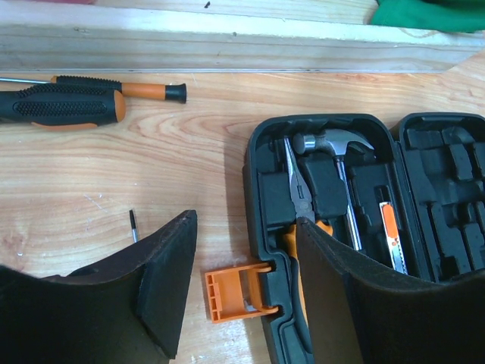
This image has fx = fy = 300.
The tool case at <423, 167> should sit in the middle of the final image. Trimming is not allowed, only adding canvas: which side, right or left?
right
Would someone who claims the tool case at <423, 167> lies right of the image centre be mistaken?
no
